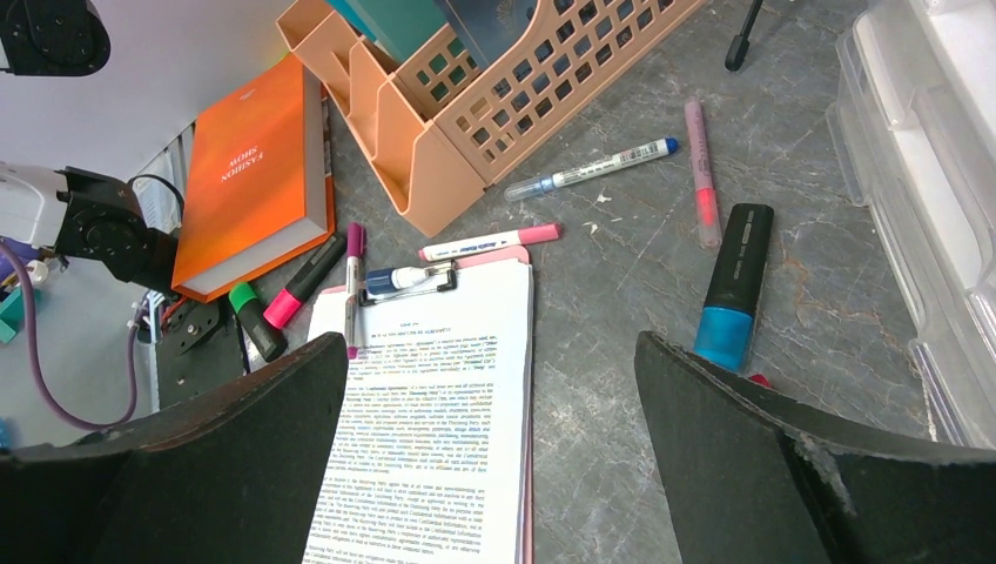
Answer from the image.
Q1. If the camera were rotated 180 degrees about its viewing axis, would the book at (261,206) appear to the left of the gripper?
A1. no

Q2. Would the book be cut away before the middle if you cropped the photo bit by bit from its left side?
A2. yes

